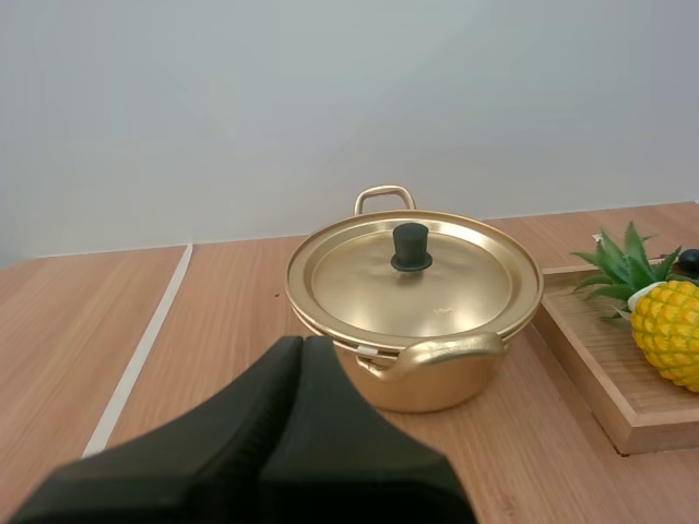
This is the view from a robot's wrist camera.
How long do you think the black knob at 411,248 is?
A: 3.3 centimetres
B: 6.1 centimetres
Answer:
A
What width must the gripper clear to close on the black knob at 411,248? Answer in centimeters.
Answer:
2.1 centimetres
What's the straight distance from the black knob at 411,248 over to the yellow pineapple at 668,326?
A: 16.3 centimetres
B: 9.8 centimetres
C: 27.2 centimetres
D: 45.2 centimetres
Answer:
A
